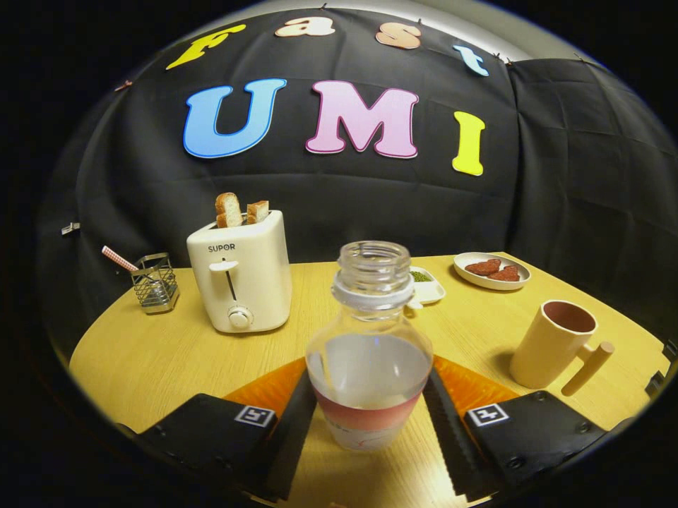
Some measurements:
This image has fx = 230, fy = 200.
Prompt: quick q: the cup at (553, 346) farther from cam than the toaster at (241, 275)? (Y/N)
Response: N

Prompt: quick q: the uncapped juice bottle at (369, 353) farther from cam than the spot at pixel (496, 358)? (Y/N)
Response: N

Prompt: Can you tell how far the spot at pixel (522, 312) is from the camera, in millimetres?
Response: 307 millimetres

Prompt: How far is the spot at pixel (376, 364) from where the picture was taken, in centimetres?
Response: 8.6 centimetres

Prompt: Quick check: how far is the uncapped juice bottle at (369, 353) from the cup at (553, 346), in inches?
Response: 8.0 inches

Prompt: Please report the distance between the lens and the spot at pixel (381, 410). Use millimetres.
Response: 81 millimetres

